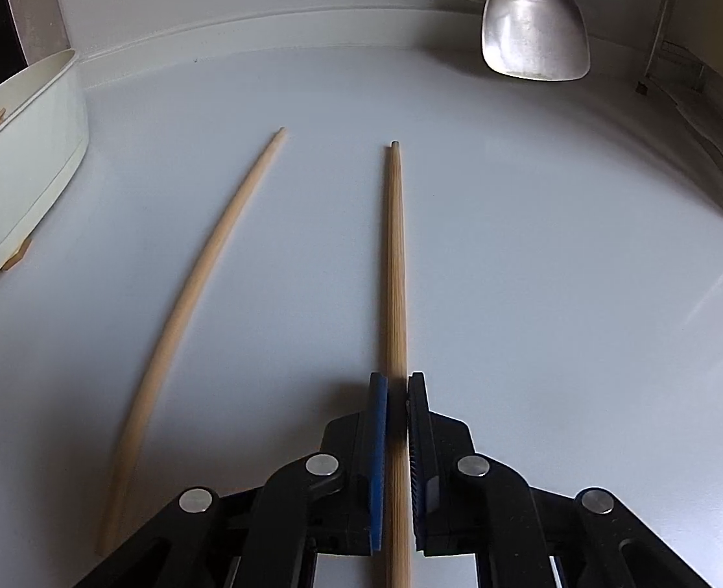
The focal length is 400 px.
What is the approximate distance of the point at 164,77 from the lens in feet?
1.12

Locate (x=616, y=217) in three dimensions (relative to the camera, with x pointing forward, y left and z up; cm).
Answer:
(18.3, -13.8, 4.2)

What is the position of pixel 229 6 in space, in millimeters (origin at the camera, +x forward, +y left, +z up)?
(323, 145, 299)

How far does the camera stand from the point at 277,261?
0.17 meters

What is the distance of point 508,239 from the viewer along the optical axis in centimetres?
17.3

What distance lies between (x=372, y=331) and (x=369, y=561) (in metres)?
0.08

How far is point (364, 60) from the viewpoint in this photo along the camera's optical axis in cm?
31.7

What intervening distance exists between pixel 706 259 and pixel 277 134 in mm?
268

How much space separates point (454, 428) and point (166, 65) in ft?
1.55

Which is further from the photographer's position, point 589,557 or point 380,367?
point 380,367

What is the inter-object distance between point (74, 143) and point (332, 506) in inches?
11.30

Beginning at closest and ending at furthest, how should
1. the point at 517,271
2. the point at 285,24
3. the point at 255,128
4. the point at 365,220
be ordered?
the point at 517,271 < the point at 365,220 < the point at 255,128 < the point at 285,24

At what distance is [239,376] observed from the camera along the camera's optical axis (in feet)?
0.45

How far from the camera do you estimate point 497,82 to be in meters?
0.28

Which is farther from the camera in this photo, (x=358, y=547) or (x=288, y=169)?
(x=288, y=169)

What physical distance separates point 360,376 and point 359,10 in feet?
1.15

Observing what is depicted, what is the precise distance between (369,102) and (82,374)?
0.793 feet

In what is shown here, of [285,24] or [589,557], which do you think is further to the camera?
[285,24]

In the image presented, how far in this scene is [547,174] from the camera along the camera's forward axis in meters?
0.20

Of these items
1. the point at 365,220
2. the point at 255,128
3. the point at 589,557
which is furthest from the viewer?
the point at 255,128

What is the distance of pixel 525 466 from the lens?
113mm

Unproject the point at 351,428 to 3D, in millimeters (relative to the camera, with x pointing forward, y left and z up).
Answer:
(96, 3, -33)

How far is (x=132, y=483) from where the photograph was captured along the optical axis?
0.11 metres
